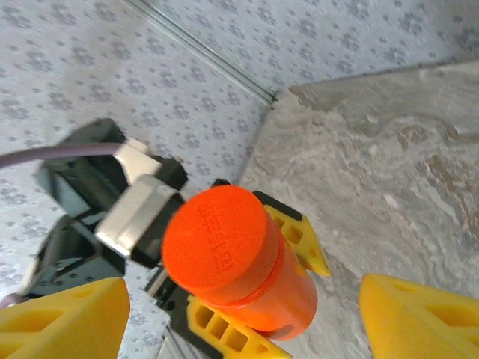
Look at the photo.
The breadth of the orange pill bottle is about 0.047 m.
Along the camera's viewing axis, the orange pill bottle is 0.115 m out.
